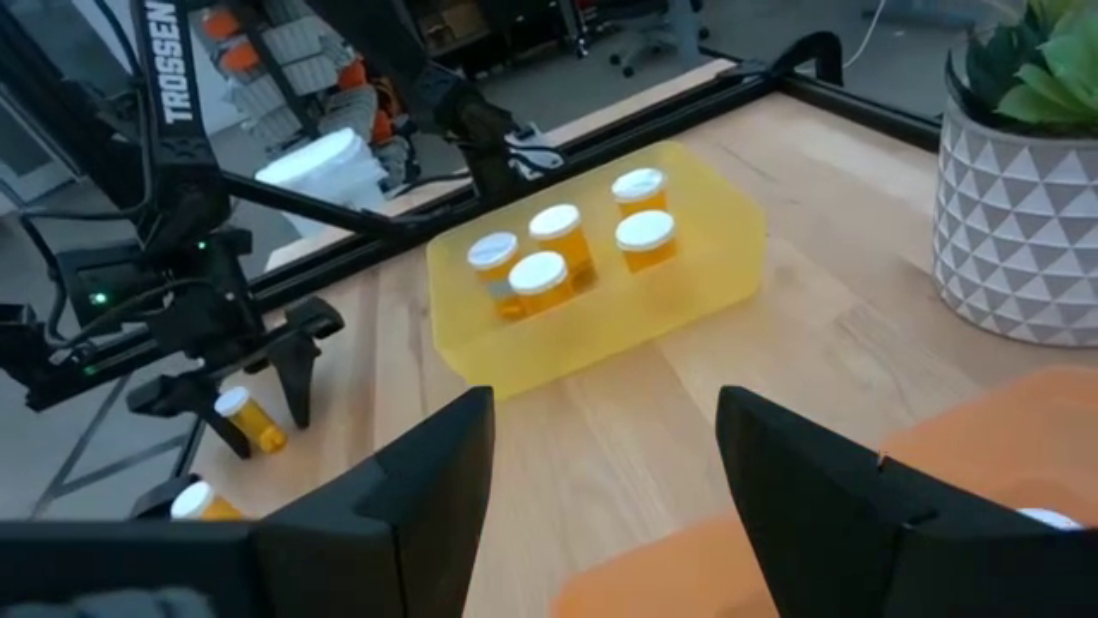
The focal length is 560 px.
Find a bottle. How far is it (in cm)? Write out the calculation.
Pixel: (645, 230)
Edge pixels: (622, 248), (673, 227)
Apparent span = √((673 - 622)² + (248 - 227)²) = 55 px
Real span ≈ 4.0 cm
Depth = focal length · real span / apparent span = 560 · 4.0 / 55 = 40.7 cm
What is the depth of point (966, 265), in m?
0.322
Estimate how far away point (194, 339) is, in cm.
45.5
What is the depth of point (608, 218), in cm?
53.7
